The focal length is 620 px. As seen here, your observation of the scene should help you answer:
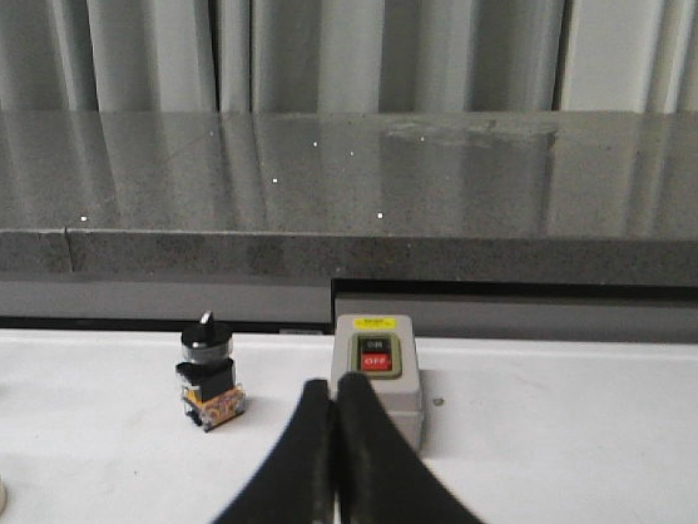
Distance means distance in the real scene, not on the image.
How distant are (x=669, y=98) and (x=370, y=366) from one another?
85.7 cm

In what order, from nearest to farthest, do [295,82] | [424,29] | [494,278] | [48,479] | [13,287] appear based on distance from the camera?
[48,479]
[494,278]
[13,287]
[424,29]
[295,82]

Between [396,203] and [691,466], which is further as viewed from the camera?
[396,203]

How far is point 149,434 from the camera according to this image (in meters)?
0.420

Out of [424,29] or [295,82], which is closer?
[424,29]

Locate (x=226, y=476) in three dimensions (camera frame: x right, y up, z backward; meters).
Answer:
(-0.076, -0.133, -0.383)

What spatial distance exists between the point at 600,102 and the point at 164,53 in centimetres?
73.7

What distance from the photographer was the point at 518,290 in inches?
21.13

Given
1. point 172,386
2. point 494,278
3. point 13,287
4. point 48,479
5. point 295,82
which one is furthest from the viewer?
point 295,82

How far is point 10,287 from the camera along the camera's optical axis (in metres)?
0.544

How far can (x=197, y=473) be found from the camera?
1.268 ft

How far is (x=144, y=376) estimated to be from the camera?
485 millimetres

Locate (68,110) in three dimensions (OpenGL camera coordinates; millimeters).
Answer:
(-488, 263, -1064)

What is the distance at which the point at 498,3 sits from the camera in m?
0.966

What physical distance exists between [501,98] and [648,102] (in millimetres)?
230

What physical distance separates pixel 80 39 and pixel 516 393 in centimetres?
92.2

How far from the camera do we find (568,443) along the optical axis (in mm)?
412

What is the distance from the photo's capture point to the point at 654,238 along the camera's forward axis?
48.6 centimetres

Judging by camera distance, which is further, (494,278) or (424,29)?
(424,29)

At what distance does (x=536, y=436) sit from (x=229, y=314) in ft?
0.909

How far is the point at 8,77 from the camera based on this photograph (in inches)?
40.34

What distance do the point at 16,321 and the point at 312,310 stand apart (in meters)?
0.273

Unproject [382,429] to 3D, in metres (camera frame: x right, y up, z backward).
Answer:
(0.005, -0.025, -0.091)
